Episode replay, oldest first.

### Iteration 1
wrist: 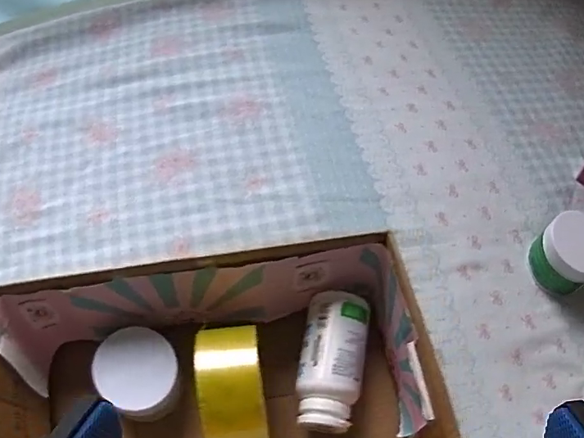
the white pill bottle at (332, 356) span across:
2 inches

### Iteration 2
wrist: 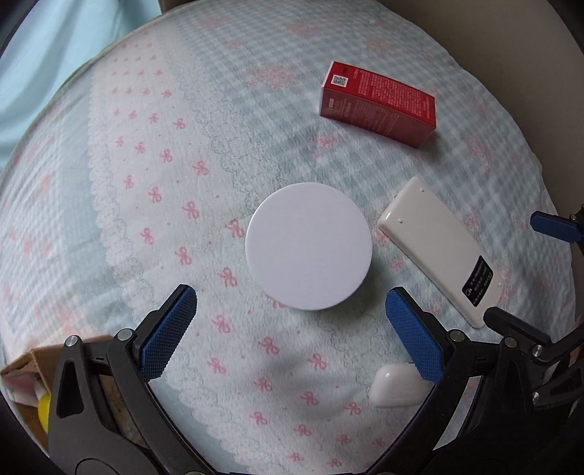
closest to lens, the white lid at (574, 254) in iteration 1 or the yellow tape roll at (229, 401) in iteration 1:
The yellow tape roll
